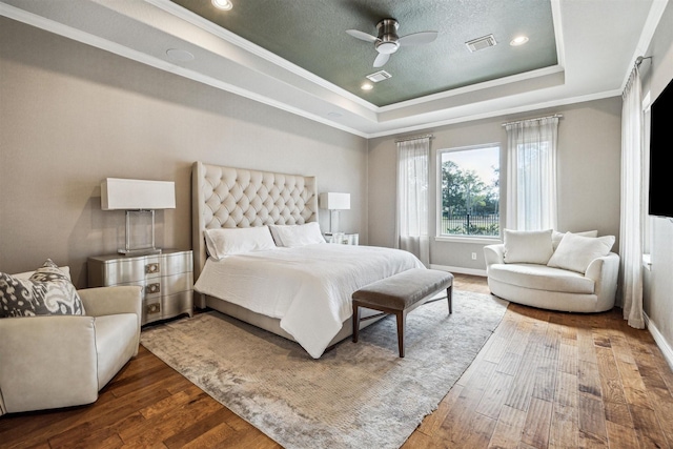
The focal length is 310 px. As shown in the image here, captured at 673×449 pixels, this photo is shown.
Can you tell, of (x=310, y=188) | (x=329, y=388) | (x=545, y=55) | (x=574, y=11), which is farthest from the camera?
(x=310, y=188)

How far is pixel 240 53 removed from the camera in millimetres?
3428

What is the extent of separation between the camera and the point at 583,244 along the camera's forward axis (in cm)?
382

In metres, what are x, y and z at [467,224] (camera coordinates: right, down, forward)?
(2.40, 0.00, 5.63)

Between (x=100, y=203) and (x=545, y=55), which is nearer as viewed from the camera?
(x=100, y=203)

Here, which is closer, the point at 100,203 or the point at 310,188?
the point at 100,203

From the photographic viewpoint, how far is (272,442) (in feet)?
5.23

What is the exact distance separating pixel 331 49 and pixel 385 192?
133 inches

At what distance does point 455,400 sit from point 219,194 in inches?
132

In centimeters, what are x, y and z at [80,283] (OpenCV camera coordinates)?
(-246, 57, 296)

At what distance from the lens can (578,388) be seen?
2062 millimetres

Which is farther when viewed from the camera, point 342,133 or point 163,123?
point 342,133

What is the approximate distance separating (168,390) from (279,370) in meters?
0.74

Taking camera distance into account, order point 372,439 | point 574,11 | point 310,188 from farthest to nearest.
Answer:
point 310,188, point 574,11, point 372,439

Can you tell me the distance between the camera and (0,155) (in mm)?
2523

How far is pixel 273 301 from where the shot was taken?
9.12ft

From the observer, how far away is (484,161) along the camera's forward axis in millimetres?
5418

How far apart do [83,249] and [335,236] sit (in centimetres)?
333

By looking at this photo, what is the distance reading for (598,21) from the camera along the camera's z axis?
2590 millimetres

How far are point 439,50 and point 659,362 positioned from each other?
142 inches

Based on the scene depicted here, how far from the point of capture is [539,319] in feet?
11.2

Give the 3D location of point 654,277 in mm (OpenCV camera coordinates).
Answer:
(2896, 479, 2801)

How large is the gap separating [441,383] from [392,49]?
10.1 ft
